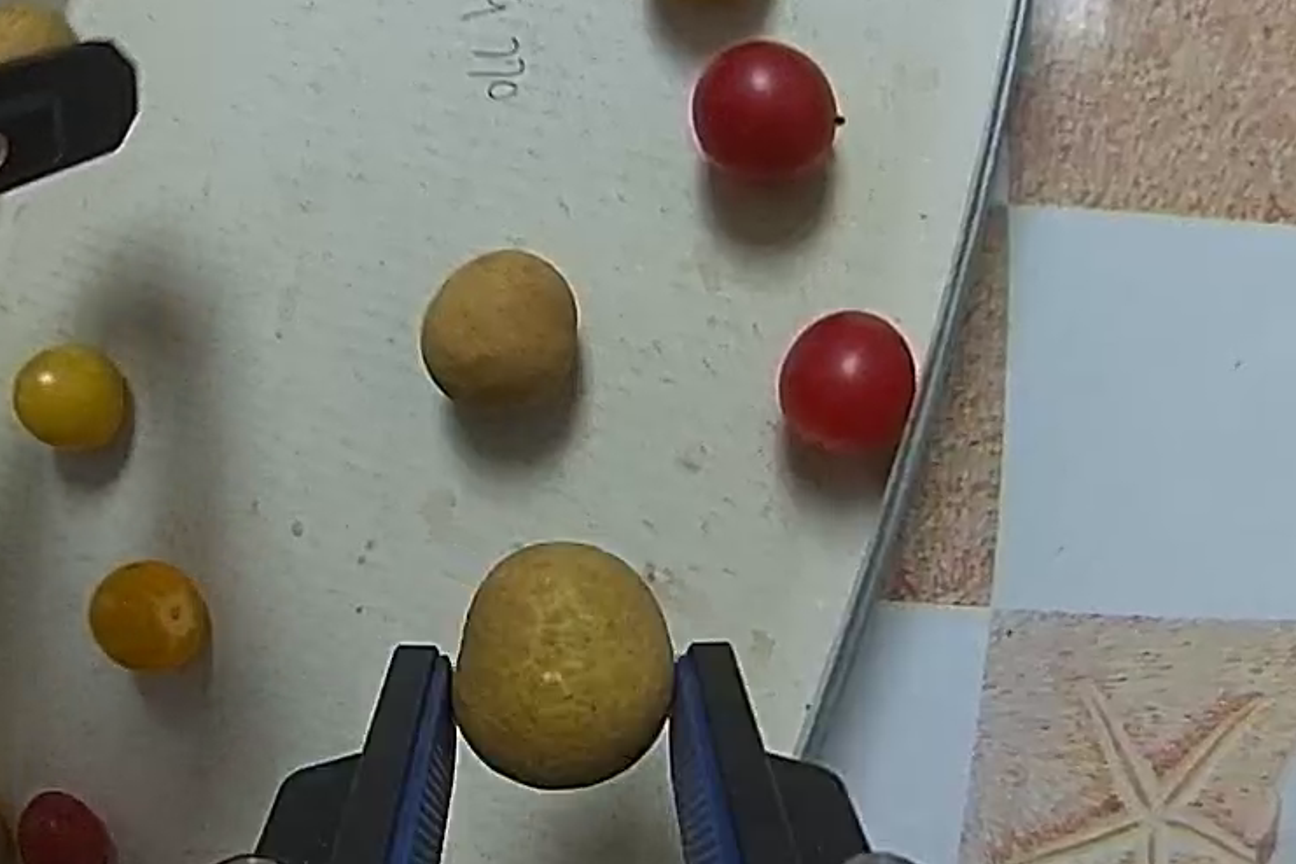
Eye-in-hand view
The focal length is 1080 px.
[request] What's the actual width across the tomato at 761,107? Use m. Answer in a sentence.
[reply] Width-wise, the tomato at 761,107 comes in at 0.023 m.
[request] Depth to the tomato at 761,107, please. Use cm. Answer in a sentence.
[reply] The tomato at 761,107 has a depth from the camera of 15.5 cm.
